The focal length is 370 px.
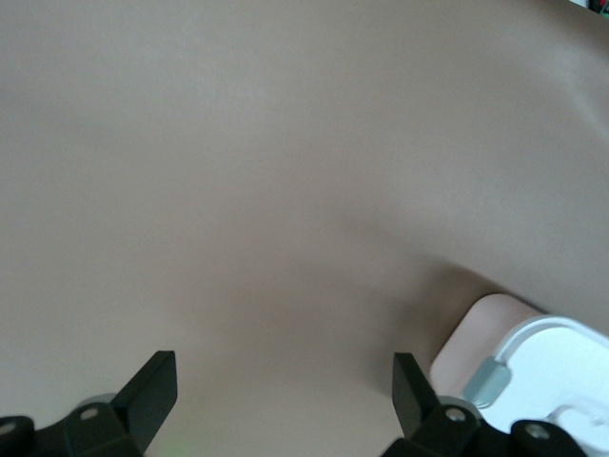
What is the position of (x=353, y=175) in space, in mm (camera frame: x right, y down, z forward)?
(67, -83, 541)

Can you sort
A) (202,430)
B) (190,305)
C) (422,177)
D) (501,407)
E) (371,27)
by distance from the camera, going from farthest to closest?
(202,430) → (190,305) → (422,177) → (371,27) → (501,407)

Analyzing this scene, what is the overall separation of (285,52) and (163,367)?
1.534 ft

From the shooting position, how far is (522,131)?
1.742 feet

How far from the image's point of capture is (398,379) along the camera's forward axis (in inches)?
5.58

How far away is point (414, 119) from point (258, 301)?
0.36 m

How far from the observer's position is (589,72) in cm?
51.2

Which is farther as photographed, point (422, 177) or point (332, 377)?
point (332, 377)

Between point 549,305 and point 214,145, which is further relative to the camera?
point 549,305

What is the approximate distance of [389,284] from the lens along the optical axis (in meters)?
0.58

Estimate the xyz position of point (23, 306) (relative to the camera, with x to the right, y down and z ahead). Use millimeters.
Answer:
(-450, 116, 578)

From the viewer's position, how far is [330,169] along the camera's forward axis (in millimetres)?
539

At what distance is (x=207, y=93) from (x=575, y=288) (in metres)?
0.64

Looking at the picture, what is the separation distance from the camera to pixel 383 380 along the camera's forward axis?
62.5 centimetres

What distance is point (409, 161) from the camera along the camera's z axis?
0.54 metres

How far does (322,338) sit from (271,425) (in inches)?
7.44

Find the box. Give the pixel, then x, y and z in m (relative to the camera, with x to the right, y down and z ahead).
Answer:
[533, 367], at (0.276, 0.164, 0.446)

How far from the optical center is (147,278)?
57.2 cm
